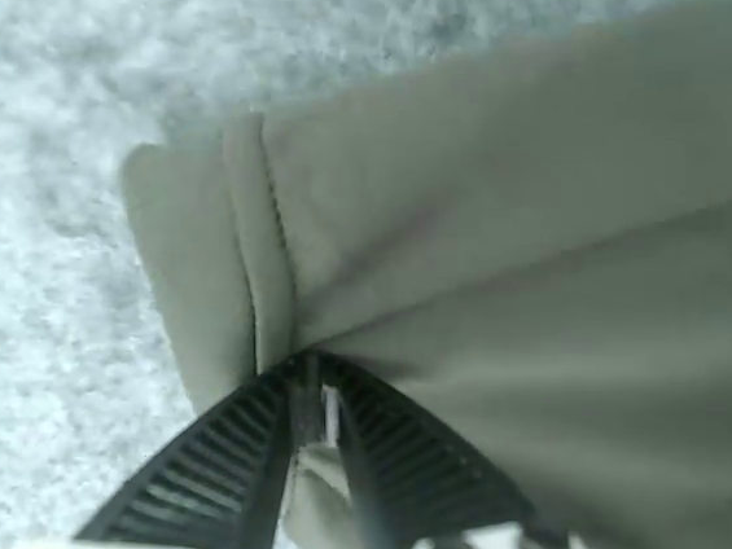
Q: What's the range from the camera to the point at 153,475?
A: 93 mm
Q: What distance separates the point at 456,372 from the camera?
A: 152 mm
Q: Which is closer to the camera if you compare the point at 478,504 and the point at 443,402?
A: the point at 478,504
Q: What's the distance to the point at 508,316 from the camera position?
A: 151 mm
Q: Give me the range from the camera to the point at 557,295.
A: 151 mm
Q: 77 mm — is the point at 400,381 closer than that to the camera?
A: no
